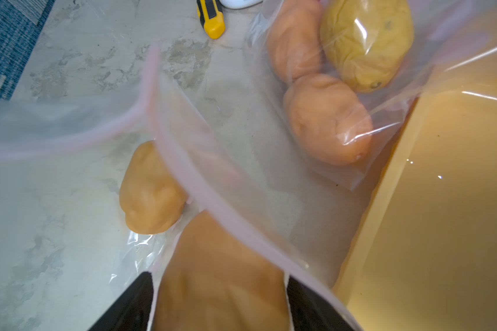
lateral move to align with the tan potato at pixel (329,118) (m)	0.090 right
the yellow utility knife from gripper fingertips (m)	0.335
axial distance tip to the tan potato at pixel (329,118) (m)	0.104
